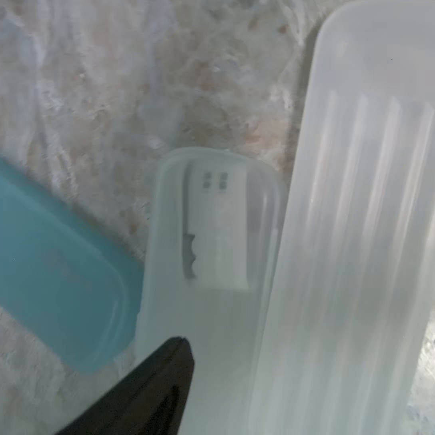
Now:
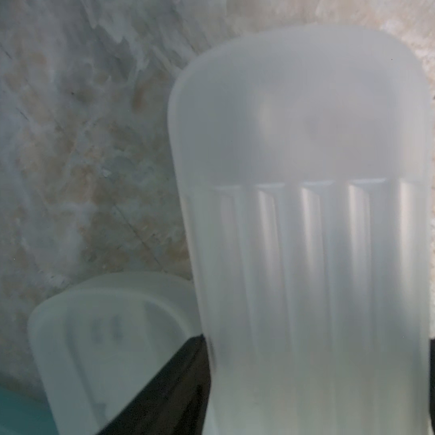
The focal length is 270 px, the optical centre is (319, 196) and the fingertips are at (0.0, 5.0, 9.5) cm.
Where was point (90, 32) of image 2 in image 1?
out of view
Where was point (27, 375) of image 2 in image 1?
[104, 214]
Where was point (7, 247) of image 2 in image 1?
[126, 111]
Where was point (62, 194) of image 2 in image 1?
[179, 79]
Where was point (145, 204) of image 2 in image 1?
[236, 96]
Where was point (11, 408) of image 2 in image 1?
[88, 235]
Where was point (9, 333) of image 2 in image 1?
[103, 177]
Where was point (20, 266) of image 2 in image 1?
[130, 127]
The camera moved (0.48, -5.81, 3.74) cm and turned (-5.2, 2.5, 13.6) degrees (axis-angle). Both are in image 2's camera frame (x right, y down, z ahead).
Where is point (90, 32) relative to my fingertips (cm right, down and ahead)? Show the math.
In image 1: out of view, so can't triangulate
Depth by eye ≈ 10.5 cm
Right of the camera ≈ -9.0 cm
Down from the camera ≈ -6.0 cm
Offset = (right, down, depth) − fingertips = (-9.0, -6.0, 10.5) − (0.0, 5.0, 9.5) = (-9.0, -11.0, 1.0) cm
Between the fingers? no
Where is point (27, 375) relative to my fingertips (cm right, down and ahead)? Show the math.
In image 1: (104, 214)
Lens distortion: small
Without the rotation = (104, 214) rotated by (5.2, -2.5, -13.6) degrees = (94, 243)
Shift in y = 243 − 375 = -132 px
Pixels from centre = 243 − 196 = 47 px
Depth = (focal length × move down − pixels from centre × move ahead) ÷ shift = (270 × (-5.81) − 47 × 3.74) ÷ (-132) = (-1568.7 − 175.78) ÷ (-132) = -1744.48 ÷ (-132) = 13.2 cm
Right of the camera ≈ -14.4 cm
Down from the camera ≈ 8.2 cm
Offset = (right, down, depth) − fingertips = (-14.4, 8.2, 13.2) − (0.0, 5.0, 9.5) = (-14.4, 3.2, 3.7) cm
Between the fingers? no
